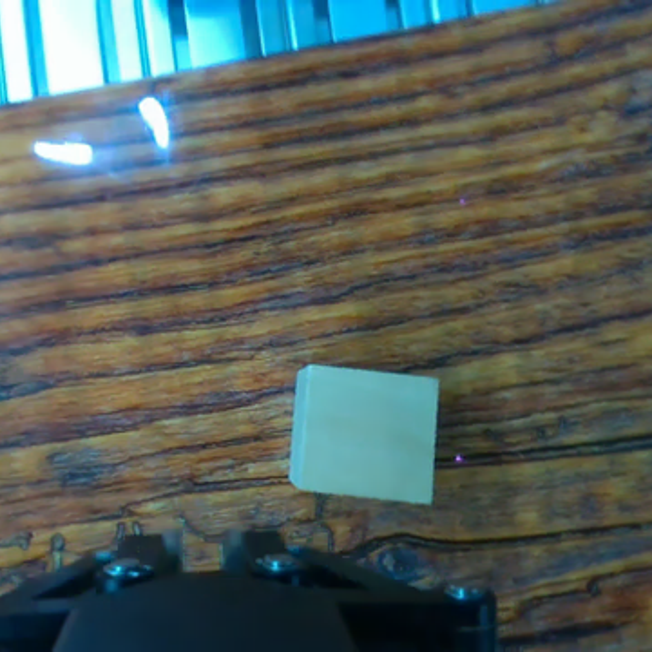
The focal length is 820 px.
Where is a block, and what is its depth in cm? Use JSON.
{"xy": [363, 410], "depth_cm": 37.8}
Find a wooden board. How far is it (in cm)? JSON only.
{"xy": [471, 201], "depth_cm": 44.6}
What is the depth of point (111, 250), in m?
0.443
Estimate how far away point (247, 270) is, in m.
0.442
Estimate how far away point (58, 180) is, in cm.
44.6
